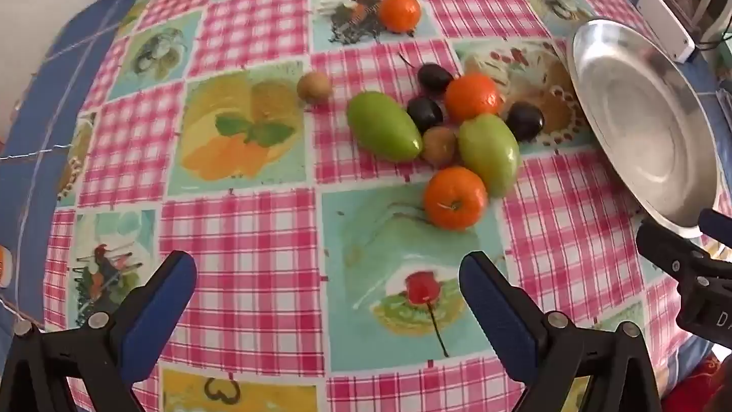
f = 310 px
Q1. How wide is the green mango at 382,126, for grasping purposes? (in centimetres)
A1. 3.7cm.

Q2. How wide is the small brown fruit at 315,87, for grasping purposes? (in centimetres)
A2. 2.6cm.

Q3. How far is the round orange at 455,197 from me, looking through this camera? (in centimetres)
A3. 17.1cm.

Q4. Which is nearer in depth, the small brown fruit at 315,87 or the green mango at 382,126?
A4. The green mango.

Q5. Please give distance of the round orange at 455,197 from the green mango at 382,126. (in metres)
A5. 0.063m.

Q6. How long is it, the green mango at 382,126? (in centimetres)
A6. 5.6cm.

